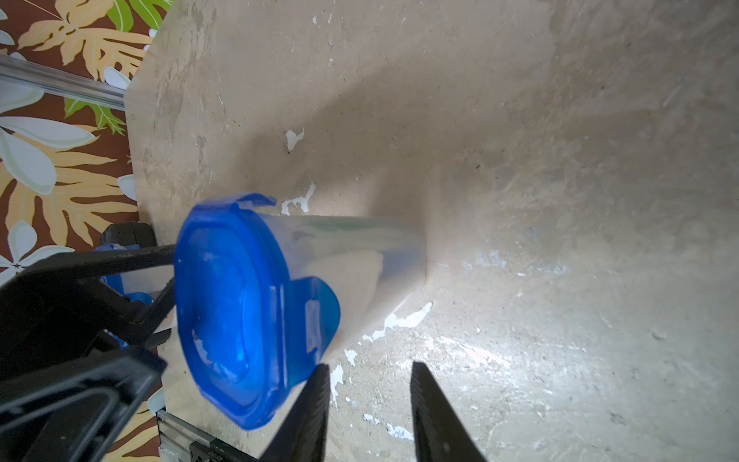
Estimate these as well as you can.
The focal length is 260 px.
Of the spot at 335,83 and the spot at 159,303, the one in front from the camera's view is the spot at 159,303.
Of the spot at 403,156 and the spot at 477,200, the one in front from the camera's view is the spot at 477,200.
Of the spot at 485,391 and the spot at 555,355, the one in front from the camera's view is the spot at 555,355.
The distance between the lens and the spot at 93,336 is 15.7 cm.
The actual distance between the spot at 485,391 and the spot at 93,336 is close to 26.0 cm.
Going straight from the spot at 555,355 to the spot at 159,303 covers 24.9 cm.
